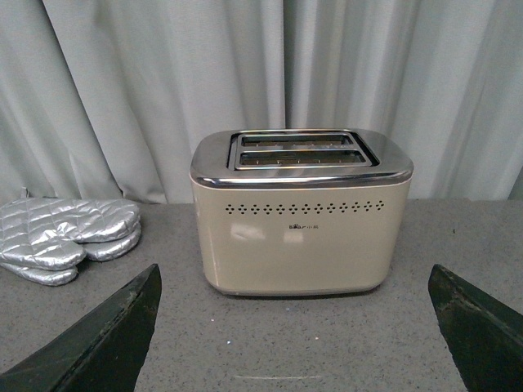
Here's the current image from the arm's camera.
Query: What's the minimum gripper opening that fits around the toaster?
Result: 234 millimetres
